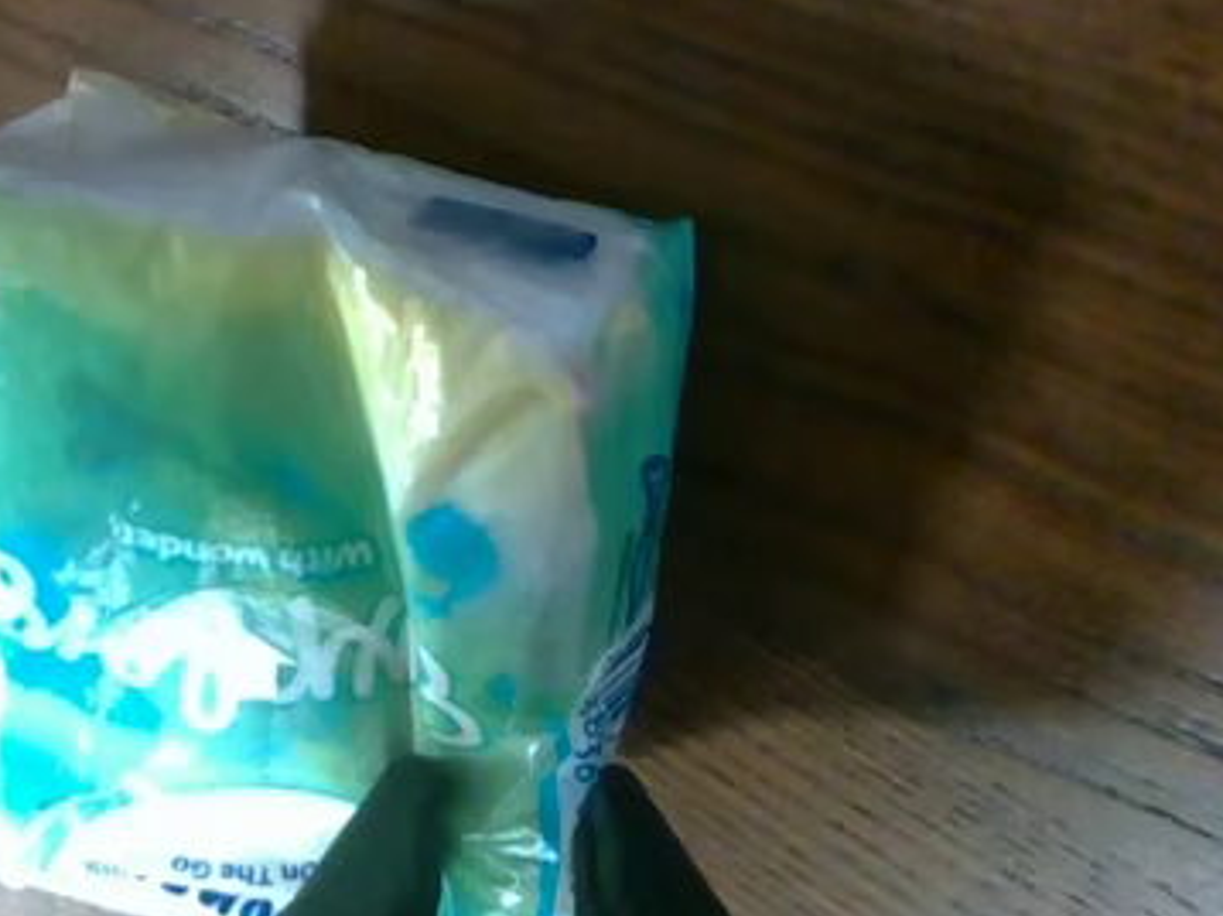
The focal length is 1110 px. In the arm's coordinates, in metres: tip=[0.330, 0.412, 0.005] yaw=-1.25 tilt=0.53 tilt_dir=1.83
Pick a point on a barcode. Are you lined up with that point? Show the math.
Barcode: at (623, 651)
Spot straight below the gripper: (576, 728)
Offset right in the picture ≈ 0.011 m
Offset up in the picture ≈ 0.022 m
Picture right, in the arm's axes = (cos(yaw), sin(yaw)) = (cos(-1.25), sin(-1.25)) = (0.315, -0.949)
Picture up, in the arm's axes = (-sin(yaw), cos(yaw)) = (0.949, 0.315)
Move = offset right * picture right + offset up * picture up = 0.011 * (0.315, -0.949) + 0.022 * (0.949, 0.315) = (0.024, -0.004) m
New position = tip + move = (0.330, 0.412) + (0.024, -0.004) = (0.354, 0.408) m
Length of the move = sqrt(0.024^2 + (-0.004)^2) = 0.024 m
Lined up (within 0.02 m)? 0.024 >= 0.02, so no
